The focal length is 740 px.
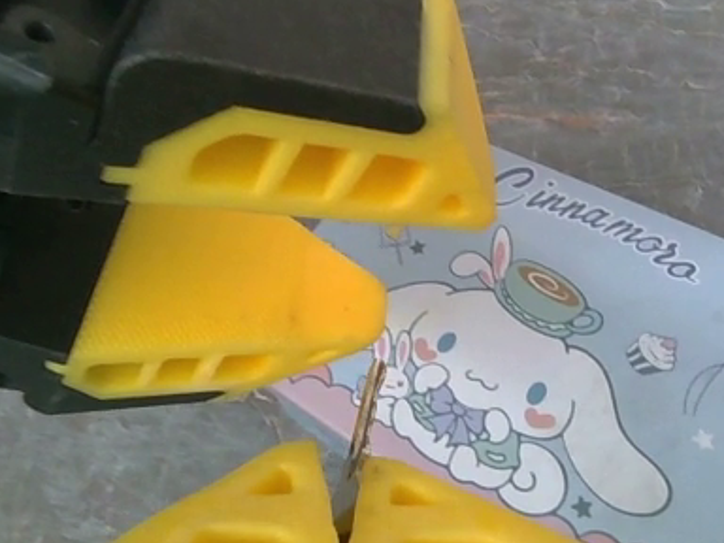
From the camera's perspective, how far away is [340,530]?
75mm

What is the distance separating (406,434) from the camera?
0.24 metres

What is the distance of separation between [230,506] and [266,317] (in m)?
0.07

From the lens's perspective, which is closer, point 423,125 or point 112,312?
point 423,125

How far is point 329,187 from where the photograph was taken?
100mm

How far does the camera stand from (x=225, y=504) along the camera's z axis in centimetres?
7.9

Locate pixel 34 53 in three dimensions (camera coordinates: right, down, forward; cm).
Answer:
(-3.3, -2.2, 7.2)

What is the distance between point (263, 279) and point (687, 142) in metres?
0.29

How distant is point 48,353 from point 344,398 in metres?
0.14

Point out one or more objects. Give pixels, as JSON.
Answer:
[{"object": "key", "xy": [361, 423]}]

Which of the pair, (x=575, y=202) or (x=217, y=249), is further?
(x=575, y=202)

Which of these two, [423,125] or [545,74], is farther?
[545,74]

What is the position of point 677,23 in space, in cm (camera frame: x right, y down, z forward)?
(18.1, -14.2, 41.2)

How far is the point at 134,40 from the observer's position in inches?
3.03

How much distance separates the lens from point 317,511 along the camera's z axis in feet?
0.25

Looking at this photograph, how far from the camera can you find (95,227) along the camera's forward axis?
0.451 ft

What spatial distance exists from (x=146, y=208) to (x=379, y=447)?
0.424ft

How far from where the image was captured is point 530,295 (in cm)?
25.9
